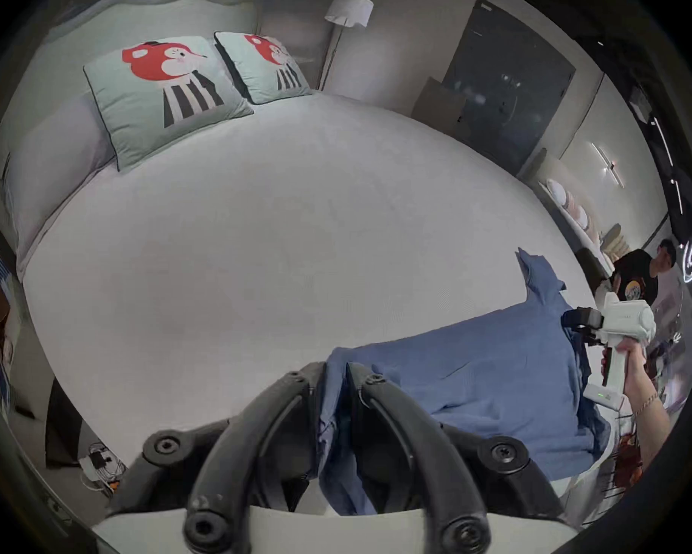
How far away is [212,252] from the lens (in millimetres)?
201

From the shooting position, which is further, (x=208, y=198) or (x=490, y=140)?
(x=490, y=140)

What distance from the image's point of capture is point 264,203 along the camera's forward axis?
0.260 m

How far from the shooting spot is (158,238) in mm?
190

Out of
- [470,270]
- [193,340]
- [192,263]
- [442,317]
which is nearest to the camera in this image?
[193,340]

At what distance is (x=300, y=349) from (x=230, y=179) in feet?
0.890

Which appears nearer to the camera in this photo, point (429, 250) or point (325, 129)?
point (429, 250)

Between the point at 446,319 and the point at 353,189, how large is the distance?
0.238 m

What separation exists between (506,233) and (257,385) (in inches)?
21.60

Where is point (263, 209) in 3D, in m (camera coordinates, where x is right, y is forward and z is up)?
(-0.105, 0.253, 0.086)

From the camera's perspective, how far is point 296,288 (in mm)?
203

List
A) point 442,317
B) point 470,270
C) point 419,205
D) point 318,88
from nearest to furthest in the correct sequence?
point 442,317 → point 470,270 → point 419,205 → point 318,88

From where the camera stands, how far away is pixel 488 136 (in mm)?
1901

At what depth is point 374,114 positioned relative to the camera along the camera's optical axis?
0.762 m

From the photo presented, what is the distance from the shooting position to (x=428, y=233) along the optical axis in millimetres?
307

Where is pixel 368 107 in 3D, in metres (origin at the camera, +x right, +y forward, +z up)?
(0.119, 0.856, 0.848)

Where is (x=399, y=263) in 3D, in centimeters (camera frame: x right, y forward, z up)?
(6.5, 25.6, 1.6)

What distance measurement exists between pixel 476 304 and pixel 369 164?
329 millimetres

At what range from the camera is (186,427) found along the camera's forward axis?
108 mm

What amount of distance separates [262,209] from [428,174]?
0.400 metres

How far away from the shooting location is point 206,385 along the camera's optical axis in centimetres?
13.3

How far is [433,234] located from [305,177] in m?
0.219
